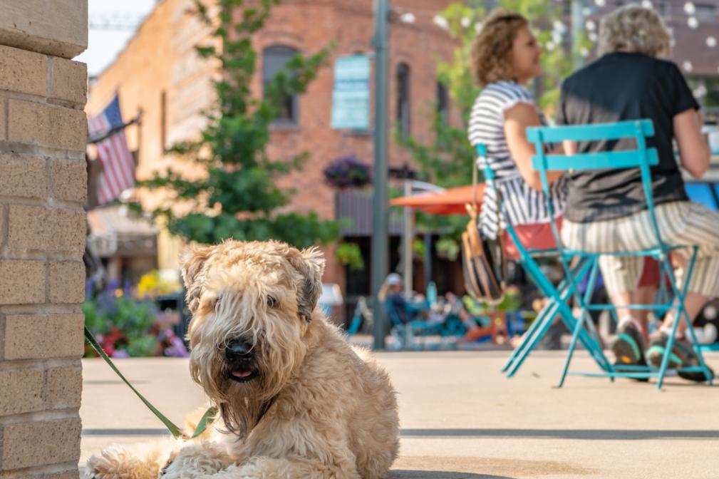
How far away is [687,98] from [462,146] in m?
23.4

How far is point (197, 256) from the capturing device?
3839 mm

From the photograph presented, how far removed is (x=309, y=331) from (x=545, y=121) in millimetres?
4777

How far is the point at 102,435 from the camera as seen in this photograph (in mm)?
5164

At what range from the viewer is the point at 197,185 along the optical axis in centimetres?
2037

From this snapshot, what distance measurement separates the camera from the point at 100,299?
45.3 ft

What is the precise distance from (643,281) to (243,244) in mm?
4710

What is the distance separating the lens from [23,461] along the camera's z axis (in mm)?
2989

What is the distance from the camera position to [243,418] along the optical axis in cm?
374

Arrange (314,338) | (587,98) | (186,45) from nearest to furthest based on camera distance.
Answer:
(314,338) → (587,98) → (186,45)

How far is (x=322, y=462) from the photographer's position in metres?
3.60

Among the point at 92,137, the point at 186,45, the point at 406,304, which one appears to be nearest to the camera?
the point at 92,137

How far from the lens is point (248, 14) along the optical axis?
20.6 m

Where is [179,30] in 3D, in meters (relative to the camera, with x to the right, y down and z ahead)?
(-5.39, -6.27, 36.06)

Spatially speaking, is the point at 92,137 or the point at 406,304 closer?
the point at 92,137

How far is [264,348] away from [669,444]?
79.4 inches

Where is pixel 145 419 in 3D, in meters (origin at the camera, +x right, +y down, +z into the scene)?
(-1.03, 0.86, 5.73)

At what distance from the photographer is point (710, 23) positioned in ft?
146

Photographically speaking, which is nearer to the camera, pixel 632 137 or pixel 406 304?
pixel 632 137

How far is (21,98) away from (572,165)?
4372 millimetres

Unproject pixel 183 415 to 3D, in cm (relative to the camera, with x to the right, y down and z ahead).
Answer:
(-88, 88, 599)

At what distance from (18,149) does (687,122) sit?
4.98 metres

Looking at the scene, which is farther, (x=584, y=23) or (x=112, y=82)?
(x=112, y=82)
